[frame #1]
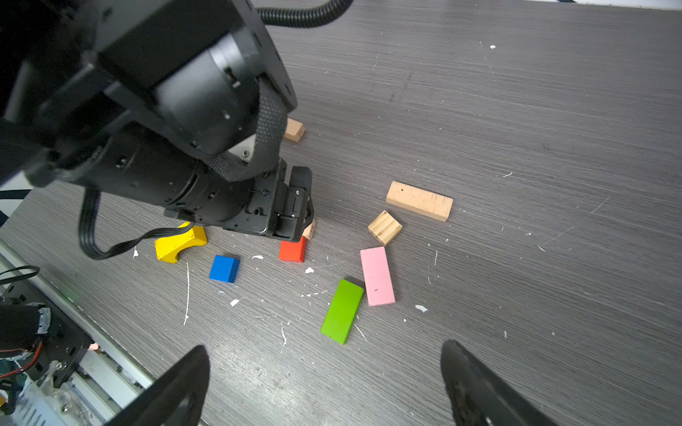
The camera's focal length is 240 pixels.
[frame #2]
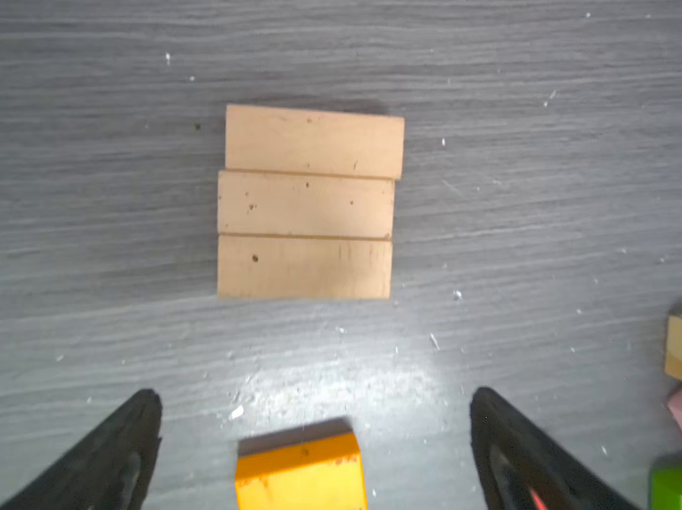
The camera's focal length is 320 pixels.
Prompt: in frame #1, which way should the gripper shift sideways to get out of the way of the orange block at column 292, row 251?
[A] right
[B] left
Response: [A]

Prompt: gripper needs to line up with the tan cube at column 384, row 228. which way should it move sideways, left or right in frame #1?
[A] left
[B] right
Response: [B]

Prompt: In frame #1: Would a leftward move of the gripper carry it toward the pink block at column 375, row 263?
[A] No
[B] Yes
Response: [A]

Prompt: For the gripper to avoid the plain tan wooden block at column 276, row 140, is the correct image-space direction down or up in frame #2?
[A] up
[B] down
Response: [B]

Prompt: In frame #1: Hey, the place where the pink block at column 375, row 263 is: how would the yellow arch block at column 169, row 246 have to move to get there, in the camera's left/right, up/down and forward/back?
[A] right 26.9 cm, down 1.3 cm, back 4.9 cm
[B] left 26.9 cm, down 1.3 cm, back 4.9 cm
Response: [A]

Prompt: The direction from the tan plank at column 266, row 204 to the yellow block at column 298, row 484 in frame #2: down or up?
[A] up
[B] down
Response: [B]

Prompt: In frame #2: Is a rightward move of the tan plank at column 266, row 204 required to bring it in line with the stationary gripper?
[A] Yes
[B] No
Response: [A]

